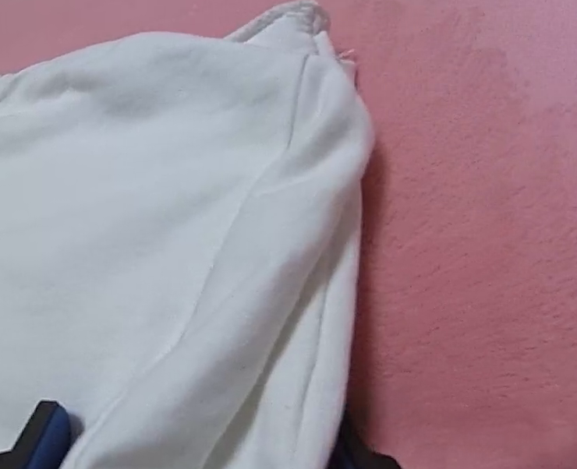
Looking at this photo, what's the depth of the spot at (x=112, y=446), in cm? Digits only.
7.3
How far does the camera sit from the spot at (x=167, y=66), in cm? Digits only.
13.7
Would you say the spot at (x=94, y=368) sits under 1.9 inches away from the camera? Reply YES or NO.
NO.
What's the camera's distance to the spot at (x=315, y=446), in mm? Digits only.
76
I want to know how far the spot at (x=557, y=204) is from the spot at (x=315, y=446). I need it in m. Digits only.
0.072
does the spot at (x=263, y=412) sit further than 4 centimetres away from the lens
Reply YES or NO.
YES.
